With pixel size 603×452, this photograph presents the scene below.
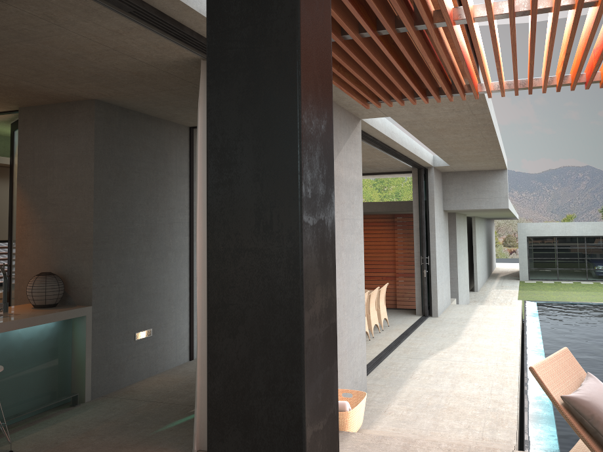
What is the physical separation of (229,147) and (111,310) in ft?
18.7

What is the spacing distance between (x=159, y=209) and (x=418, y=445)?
389 cm

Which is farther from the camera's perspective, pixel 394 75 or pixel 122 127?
pixel 122 127

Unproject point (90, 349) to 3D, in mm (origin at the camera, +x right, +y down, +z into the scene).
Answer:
(-2039, 1188, 5728)

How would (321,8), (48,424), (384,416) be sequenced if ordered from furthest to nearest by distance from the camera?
(384,416) → (48,424) → (321,8)

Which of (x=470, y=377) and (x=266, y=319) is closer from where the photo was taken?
(x=266, y=319)

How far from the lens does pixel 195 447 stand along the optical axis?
14.2 ft

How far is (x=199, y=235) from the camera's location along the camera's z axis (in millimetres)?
4409

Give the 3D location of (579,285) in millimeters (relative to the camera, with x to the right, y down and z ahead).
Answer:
(12223, 2585, 25685)

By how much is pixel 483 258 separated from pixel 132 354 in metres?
22.7

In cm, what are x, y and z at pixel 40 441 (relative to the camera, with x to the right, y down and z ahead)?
(-203, 167, 465)

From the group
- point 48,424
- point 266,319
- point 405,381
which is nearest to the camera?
point 266,319

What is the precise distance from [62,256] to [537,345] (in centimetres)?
744

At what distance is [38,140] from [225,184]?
6.00 metres

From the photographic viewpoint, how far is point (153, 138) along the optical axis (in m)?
6.68

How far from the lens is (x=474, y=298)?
818 inches

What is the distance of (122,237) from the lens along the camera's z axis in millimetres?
6160

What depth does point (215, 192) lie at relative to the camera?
2.27 ft

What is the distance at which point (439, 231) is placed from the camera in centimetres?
1334

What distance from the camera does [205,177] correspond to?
442 centimetres

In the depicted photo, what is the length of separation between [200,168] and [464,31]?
2156 mm

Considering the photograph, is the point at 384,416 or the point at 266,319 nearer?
the point at 266,319

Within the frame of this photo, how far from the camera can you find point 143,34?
386cm
